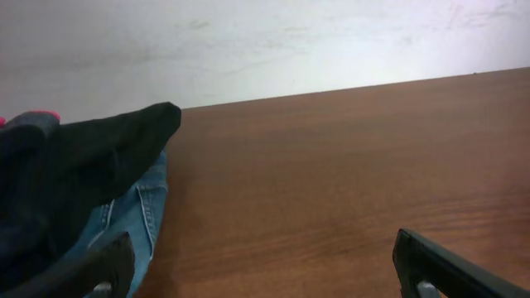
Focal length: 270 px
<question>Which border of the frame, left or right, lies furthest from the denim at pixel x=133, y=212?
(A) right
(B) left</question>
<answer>A</answer>
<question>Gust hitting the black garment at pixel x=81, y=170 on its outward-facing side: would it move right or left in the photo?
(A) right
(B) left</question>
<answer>A</answer>
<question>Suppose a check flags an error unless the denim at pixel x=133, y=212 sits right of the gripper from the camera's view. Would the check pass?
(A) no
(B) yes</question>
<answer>A</answer>
